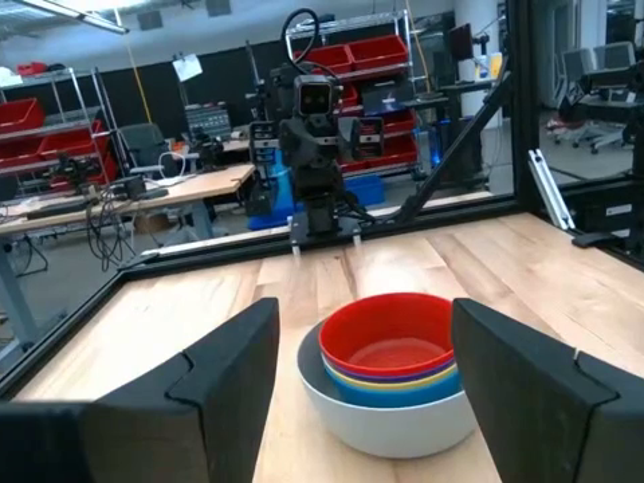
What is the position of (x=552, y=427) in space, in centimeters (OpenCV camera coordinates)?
(3.6, 2.9, 6.6)

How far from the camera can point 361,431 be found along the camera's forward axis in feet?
0.956

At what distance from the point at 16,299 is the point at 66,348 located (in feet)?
7.995

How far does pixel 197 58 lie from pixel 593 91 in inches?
140.35

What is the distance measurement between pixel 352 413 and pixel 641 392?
0.247m

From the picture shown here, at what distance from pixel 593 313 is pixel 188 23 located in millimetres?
4257

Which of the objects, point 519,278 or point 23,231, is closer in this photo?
point 519,278

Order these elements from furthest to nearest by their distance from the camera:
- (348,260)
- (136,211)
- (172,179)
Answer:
(172,179) > (136,211) > (348,260)

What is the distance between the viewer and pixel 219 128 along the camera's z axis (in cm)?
361.9

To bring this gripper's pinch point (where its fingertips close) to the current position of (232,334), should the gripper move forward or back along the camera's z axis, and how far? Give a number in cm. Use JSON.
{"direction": "back", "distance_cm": 2.5}

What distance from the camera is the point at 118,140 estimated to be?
12.024 feet

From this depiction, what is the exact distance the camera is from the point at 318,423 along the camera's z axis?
35.0 cm

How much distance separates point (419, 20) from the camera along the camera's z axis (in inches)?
145.90

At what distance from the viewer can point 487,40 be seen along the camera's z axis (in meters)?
3.455

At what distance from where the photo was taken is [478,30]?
11.970ft

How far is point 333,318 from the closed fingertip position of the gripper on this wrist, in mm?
279

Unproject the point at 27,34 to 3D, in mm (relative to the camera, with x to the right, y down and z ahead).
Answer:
(-2553, -1798, 3781)

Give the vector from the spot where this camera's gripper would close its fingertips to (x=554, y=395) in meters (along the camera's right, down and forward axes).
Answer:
(0.024, 0.003, -0.044)

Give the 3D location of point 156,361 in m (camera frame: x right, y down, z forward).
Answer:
(-0.186, 0.135, 0.489)

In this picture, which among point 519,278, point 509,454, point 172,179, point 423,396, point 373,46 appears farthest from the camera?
point 373,46

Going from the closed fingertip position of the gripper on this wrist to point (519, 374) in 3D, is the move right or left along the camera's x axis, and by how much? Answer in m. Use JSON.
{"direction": "right", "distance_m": 0.023}

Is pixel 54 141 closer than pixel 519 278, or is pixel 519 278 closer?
pixel 519 278

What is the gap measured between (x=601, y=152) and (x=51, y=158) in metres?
4.800

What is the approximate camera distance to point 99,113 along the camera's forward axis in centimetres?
379.4

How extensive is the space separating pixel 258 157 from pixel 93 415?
572 mm

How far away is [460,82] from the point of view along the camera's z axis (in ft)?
11.407

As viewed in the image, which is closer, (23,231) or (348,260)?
(348,260)
